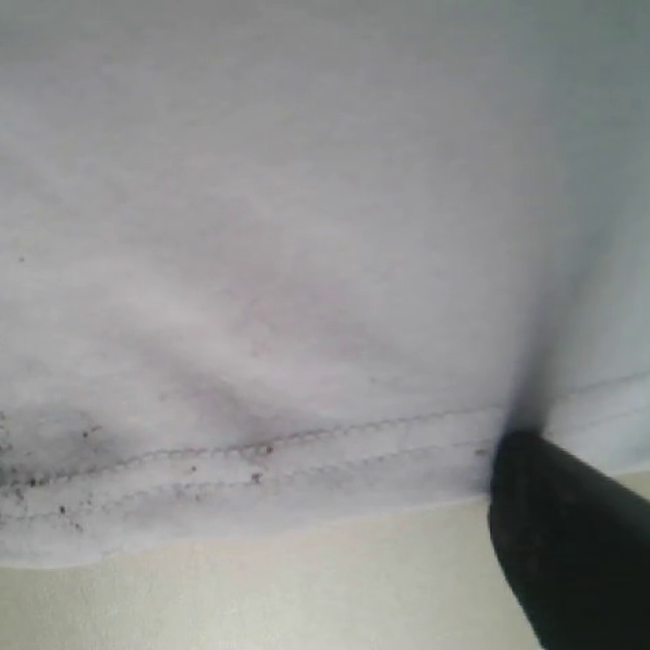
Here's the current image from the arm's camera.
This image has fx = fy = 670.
hand move to the stitched hem @ x=244, y=467 ... Right 1 mm, then up 2 mm, then forward 1 mm.
